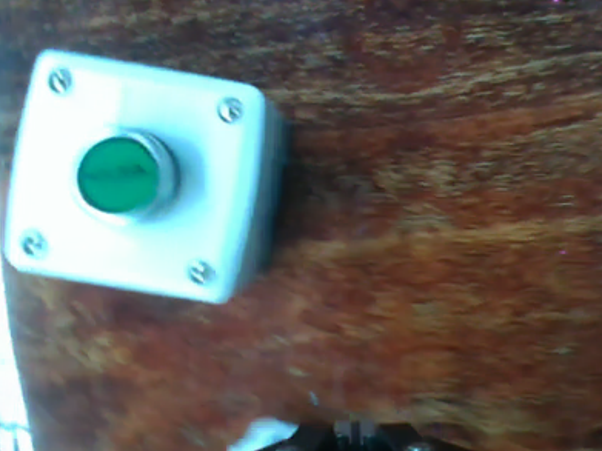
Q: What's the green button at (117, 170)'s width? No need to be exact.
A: approximately 2 cm
